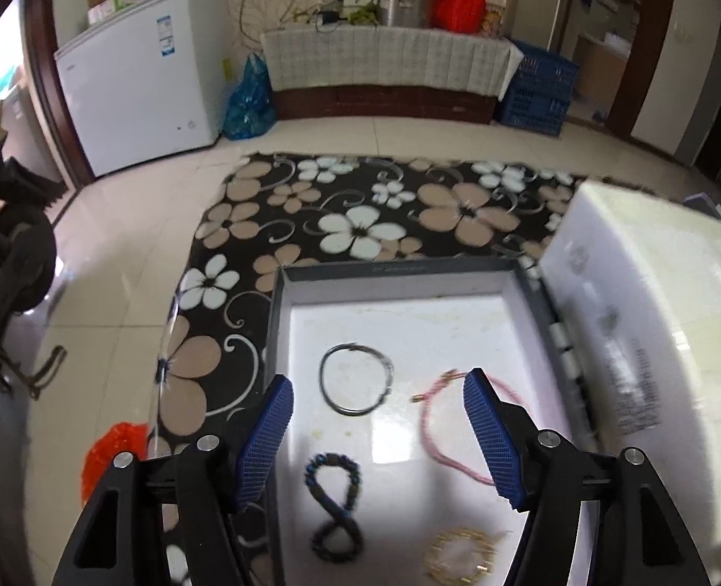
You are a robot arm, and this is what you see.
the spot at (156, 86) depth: 93 cm.
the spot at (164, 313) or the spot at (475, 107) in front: The spot at (164, 313).
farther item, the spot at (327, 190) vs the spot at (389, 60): The spot at (389, 60).
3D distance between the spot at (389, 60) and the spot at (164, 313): 134 cm.
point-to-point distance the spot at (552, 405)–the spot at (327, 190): 27 cm.
